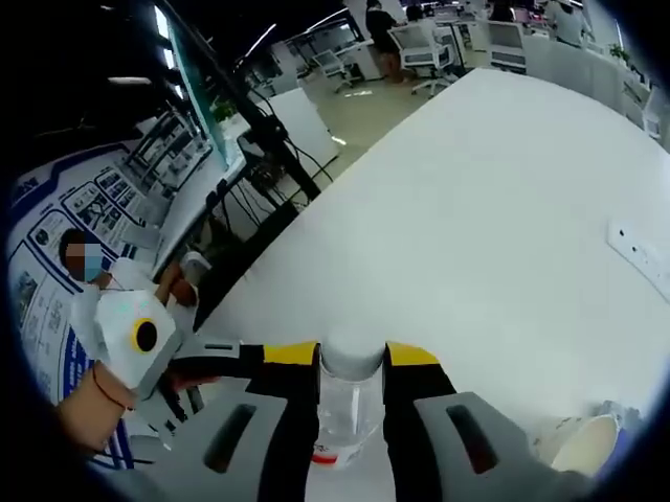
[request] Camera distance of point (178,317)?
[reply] 61.8 cm
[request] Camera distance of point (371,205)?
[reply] 32.9 cm
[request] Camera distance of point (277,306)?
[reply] 29.6 cm
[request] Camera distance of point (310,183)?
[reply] 52.2 cm
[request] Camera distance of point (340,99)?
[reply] 310.4 cm
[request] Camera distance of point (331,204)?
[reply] 37.0 cm
